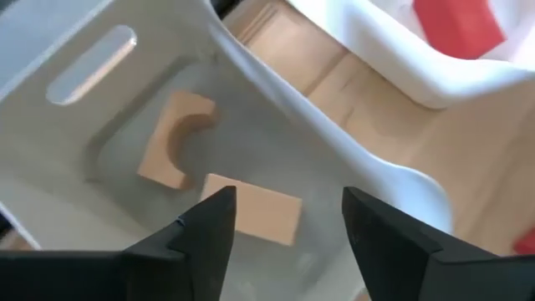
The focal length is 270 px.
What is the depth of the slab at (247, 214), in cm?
16.3
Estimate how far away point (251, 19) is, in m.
0.224
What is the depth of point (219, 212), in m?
0.080
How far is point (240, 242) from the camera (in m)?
0.193
